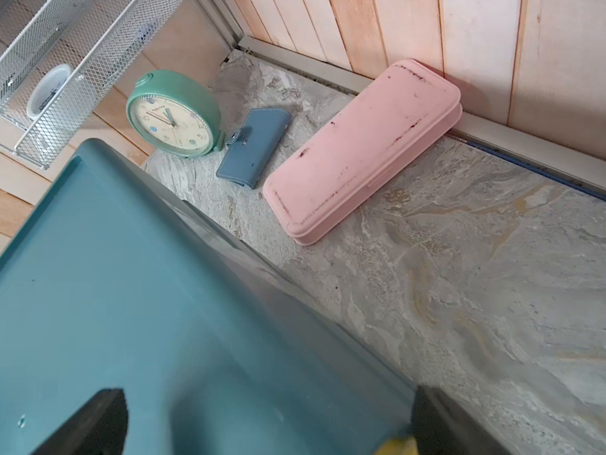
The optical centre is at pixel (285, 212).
Input: Output the position of the blue wallet relative to the camera: x, y, z in centimeters, axes x right, y down, z forward.
Output: [-2.4, -7.6, 46.4]
Input: Output the position of the mint-green clock relative to the camera: x, y, z in centimeters, axes x right, y down, z forward.
Output: [-13.7, -11.2, 47.4]
